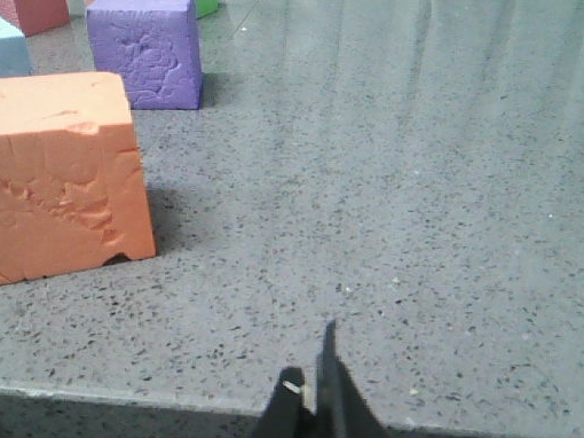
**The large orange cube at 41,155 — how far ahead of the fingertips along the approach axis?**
About 96 mm, forward only.

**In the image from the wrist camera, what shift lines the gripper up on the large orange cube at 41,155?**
94 mm left and 34 mm up, roughly.

